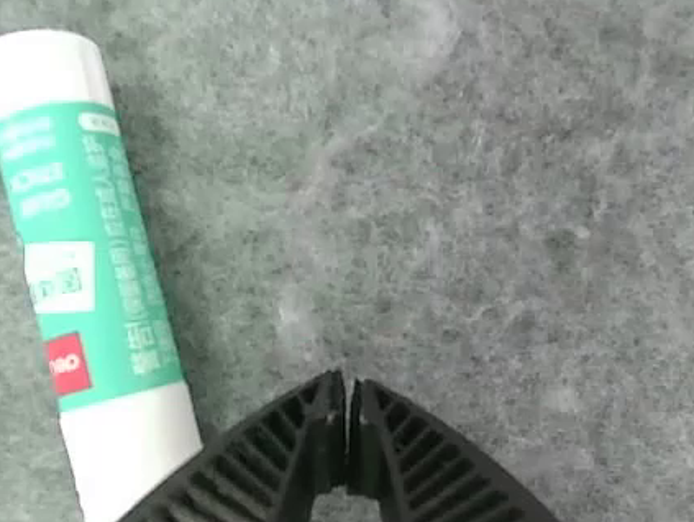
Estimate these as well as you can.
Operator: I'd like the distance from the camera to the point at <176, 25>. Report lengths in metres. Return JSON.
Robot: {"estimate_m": 0.141}
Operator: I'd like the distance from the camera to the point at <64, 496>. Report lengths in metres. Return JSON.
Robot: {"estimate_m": 0.133}
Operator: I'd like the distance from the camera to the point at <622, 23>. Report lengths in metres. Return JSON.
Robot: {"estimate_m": 0.144}
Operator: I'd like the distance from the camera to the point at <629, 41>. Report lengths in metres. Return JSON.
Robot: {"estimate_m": 0.144}
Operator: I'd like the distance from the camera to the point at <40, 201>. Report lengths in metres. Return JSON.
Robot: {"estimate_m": 0.120}
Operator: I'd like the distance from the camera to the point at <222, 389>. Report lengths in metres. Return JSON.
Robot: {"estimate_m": 0.135}
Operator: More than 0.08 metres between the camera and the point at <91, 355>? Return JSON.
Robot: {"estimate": true}
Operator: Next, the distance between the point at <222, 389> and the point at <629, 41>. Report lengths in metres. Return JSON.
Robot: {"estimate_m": 0.103}
